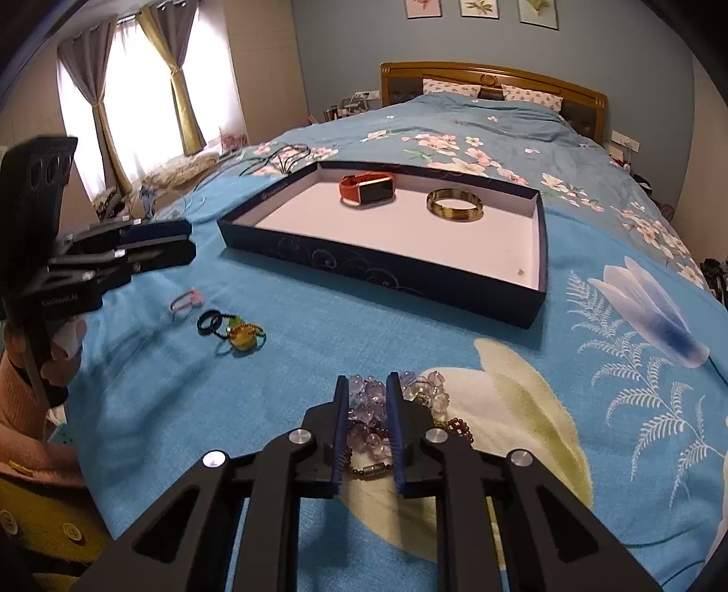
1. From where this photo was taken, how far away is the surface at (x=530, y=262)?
20.7 cm
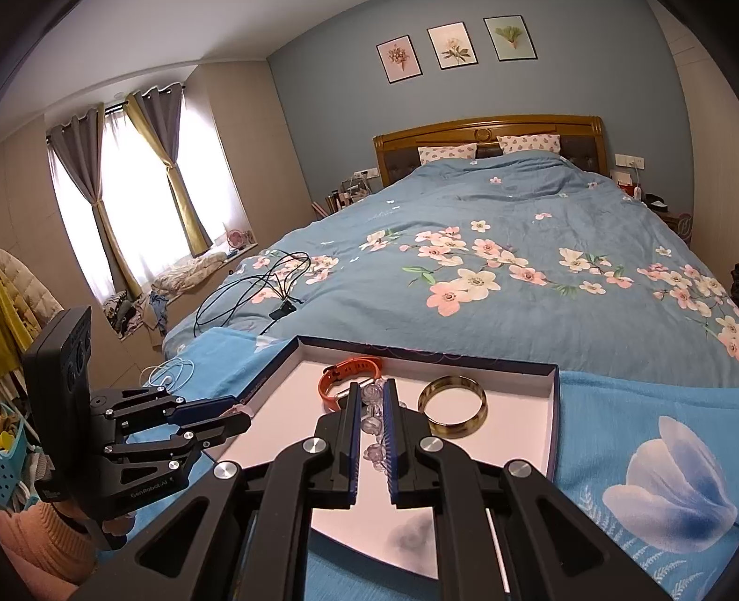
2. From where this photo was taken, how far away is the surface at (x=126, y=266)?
166.4 cm
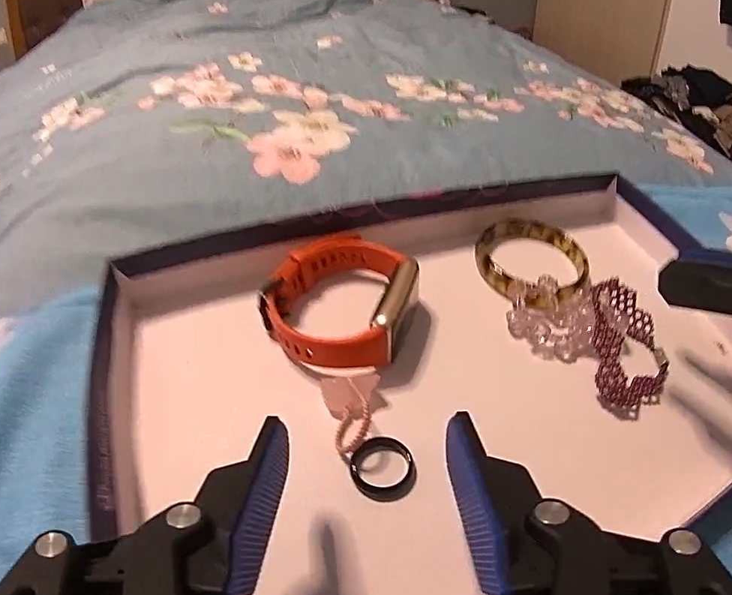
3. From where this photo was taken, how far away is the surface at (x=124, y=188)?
37.8 cm
